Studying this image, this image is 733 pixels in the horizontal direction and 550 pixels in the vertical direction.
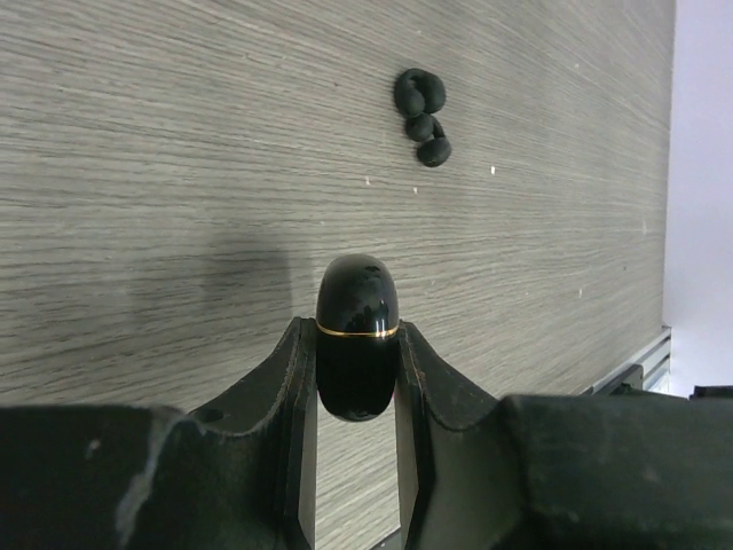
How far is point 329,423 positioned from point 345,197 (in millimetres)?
96

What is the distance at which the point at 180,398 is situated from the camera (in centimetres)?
14.4

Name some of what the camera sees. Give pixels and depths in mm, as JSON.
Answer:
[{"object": "charging case", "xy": [356, 298], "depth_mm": 115}]

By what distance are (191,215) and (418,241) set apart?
0.389ft

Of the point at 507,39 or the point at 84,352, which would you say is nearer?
the point at 84,352

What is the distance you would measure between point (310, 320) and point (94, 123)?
83mm

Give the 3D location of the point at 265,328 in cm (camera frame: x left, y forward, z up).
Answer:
(3.8, 16.5, -1.9)

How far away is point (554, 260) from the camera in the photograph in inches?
14.05

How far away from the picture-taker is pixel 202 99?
0.14 meters

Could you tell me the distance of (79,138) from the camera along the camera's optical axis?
0.12 meters

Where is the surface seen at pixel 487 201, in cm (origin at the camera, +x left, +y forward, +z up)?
(-7.4, 27.7, 4.7)

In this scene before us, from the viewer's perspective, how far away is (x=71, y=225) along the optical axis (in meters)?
0.12

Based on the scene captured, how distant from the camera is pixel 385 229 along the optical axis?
0.21 meters

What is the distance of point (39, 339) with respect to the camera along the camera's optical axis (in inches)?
4.56

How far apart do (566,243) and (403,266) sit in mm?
213

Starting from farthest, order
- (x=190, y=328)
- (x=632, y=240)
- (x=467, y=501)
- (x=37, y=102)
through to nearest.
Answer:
(x=632, y=240) → (x=190, y=328) → (x=37, y=102) → (x=467, y=501)

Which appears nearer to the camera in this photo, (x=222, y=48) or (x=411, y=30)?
(x=222, y=48)

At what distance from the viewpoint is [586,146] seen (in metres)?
0.40
